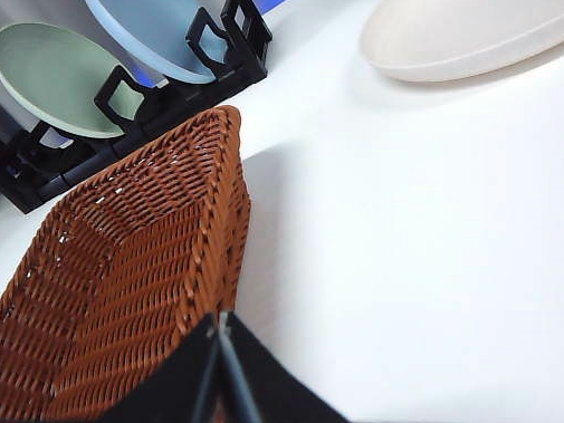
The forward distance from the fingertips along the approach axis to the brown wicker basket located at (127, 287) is 22.9 centimetres.
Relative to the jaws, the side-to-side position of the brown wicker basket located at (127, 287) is 6.9 centimetres left.
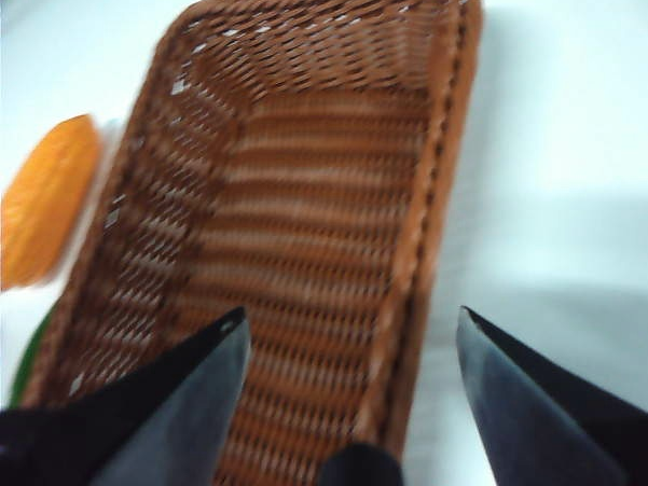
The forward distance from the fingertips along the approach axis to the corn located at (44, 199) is 20.7 centimetres.
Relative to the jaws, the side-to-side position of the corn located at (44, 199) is 20.7 centimetres left.
